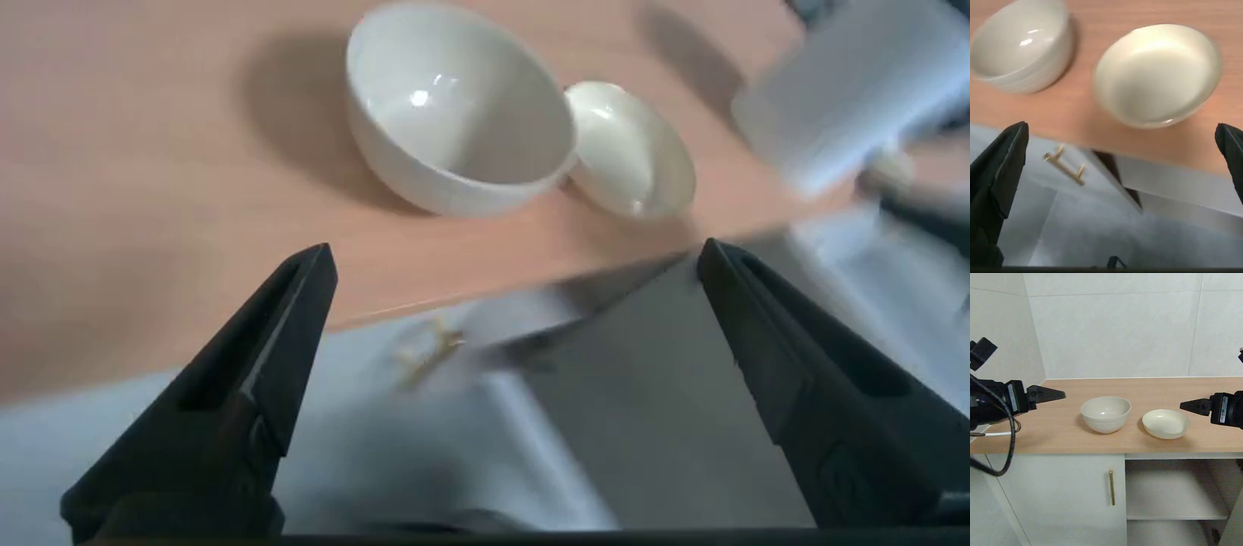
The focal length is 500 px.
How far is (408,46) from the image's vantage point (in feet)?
0.979

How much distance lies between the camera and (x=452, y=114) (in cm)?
32.9

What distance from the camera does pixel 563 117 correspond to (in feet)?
0.992

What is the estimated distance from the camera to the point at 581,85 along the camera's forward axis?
41.7 cm

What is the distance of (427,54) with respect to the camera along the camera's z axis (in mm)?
307

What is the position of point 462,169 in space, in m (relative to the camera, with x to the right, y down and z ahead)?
(-0.014, -0.071, 0.322)

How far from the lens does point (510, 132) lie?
1.062ft

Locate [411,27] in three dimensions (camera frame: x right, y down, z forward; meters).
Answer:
(-0.044, -0.148, 0.291)

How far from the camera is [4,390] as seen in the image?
16.9 centimetres

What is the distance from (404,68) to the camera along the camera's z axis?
0.995ft

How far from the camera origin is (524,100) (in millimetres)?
320
